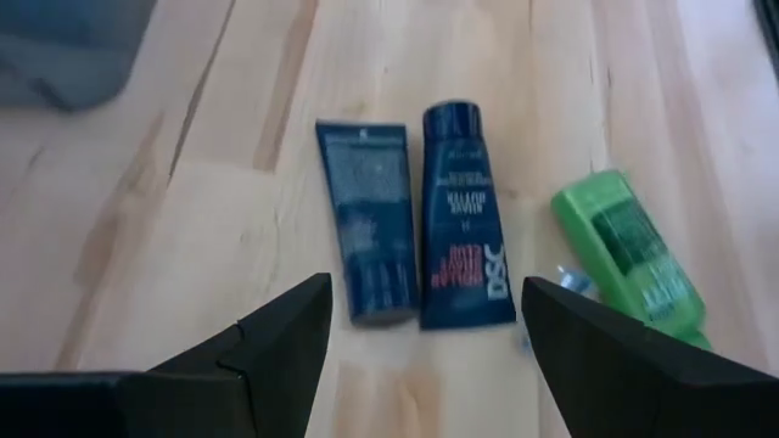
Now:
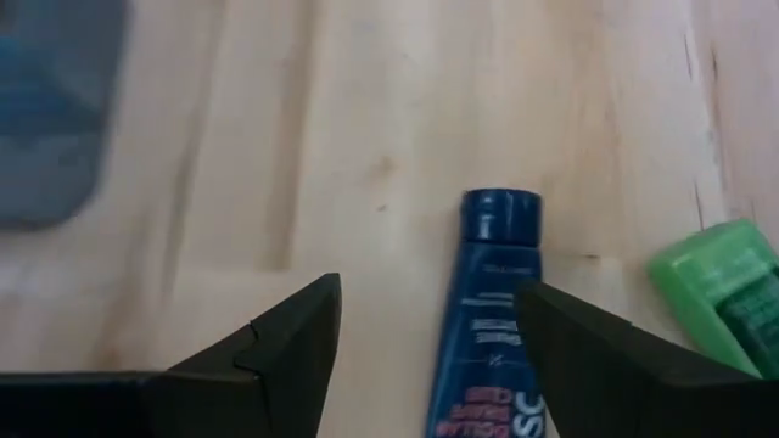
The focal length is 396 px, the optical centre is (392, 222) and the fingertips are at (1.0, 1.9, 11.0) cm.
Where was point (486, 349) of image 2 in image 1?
[458, 216]
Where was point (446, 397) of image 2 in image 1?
[434, 254]
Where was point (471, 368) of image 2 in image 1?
[449, 229]
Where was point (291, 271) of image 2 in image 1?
[278, 173]
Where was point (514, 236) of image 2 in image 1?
[465, 132]
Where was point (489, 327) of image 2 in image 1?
[459, 198]
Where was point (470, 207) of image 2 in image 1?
[430, 120]
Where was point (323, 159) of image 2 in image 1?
[313, 95]
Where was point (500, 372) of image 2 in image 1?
[471, 233]
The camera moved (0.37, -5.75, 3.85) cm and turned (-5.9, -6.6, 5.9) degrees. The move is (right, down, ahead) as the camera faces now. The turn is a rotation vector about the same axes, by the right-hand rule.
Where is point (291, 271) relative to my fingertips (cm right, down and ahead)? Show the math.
Same point in image 1: (278, 173)
Lens distortion: small
With the camera's turn undone = (278, 173) rotated by (5.9, 6.6, -5.9) degrees = (318, 142)
Parallax in y = 142 − 271 = -129 px
Pixels from centre = 142 − 222 = -80 px
Depth = (focal length × move down − pixels from centre × move ahead) / parallax = (396 × (-5.75) − (-80) × 3.85) / (-129) = (-2277 − (-308)) / (-129) = -1969 / (-129) = 15.3 cm
Right of the camera = (x − centre x) × depth / focal length = (291 − 392) × 15.3 / 396 = -3.9 cm
Down from the camera = (y − centre y) × depth / focal length = (271 − 222) × 15.3 / 396 = 1.9 cm
From the fingertips = (right, down, depth) − fingertips = (-3.9, 1.9, 15.3) − (1.0, 1.9, 11.0) = (-4.9, 0.0, 4.3) cm
Between the fingers? no
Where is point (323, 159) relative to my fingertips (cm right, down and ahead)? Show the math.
Same point in image 1: (313, 95)
Lens distortion: small
With the camera's turn undone = (313, 95) rotated by (5.9, 6.6, -5.9) degrees = (343, 58)
Parallax in y = 58 − 159 = -101 px
Pixels from centre = 58 − 222 = -164 px
Depth = (focal length × move down − pixels from centre × move ahead) / parallax = (396 × (-5.75) − (-164) × 3.85) / (-101) = (-2277 − (-631.4)) / (-101) = -1645.6 / (-101) = 16.3 cm
Right of the camera = (x − centre x) × depth / focal length = (323 − 392) × 16.3 / 396 = -2.8 cm
Down from the camera = (y − centre y) × depth / focal length = (159 − 222) × 16.3 / 396 = -2.6 cm
From the fingertips = (right, down, depth) − fingertips = (-2.8, -2.6, 16.3) − (1.0, 1.9, 11.0) = (-3.8, -4.5, 5.3) cm
Between the fingers? no
